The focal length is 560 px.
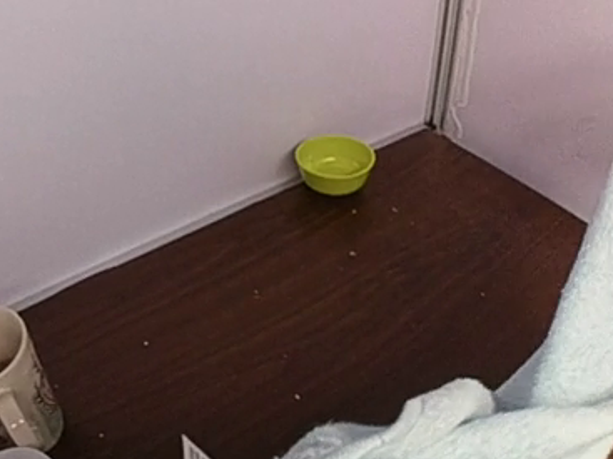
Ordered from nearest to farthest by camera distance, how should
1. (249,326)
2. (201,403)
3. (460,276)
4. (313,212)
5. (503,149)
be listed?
(201,403), (249,326), (460,276), (313,212), (503,149)

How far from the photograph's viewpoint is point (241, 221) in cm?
76.4

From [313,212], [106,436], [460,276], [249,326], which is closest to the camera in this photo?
[106,436]

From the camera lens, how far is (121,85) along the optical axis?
23.67 inches

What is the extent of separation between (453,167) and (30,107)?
0.62m

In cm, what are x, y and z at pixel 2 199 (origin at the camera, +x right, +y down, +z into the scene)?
(-34.2, -3.3, 57.0)

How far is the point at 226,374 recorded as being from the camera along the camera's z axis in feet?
1.87

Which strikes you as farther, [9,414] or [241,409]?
[241,409]

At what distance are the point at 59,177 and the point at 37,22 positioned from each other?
18.5 cm

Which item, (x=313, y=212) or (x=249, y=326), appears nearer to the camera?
(x=249, y=326)

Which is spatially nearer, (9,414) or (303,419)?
(9,414)

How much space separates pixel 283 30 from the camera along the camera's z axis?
2.321 feet

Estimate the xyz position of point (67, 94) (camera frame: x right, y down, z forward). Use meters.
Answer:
(-0.259, -0.147, 0.562)

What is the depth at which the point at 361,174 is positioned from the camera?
775 mm

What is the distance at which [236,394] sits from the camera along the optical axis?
1.806 ft

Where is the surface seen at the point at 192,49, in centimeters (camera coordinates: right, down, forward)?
(-13.4, -21.5, 63.7)

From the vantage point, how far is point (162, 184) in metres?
0.71

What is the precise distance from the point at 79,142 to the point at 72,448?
1.099ft

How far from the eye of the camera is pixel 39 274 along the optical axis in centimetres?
64.9

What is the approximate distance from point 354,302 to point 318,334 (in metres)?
0.06

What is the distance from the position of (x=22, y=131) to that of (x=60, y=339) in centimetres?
23.9

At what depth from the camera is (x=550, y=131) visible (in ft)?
2.75

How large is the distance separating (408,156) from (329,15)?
0.27 meters
